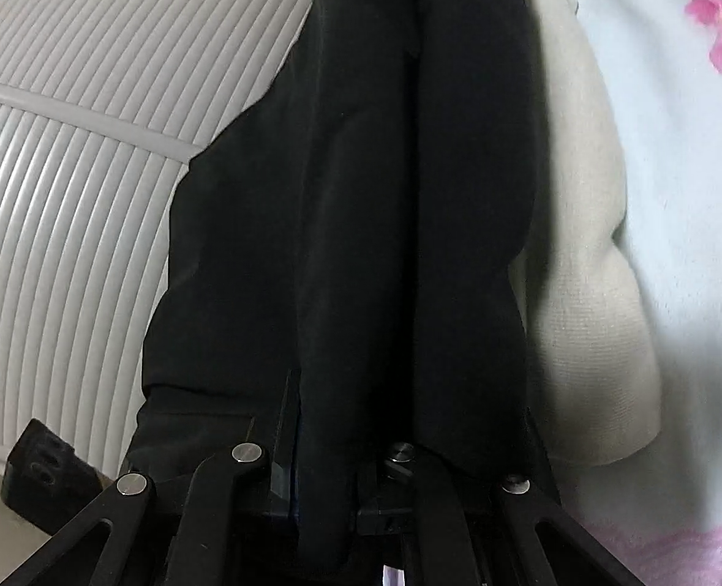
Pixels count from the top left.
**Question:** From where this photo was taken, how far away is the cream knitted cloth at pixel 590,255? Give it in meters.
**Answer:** 0.085 m

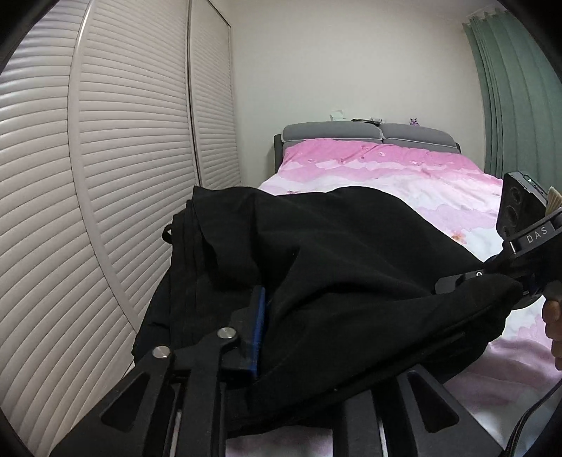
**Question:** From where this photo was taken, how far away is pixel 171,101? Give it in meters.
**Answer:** 0.936 m

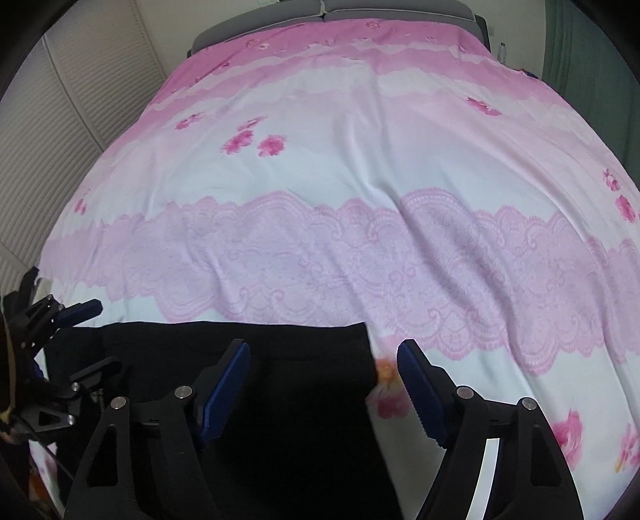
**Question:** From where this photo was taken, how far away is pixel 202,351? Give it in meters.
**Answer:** 0.158 m

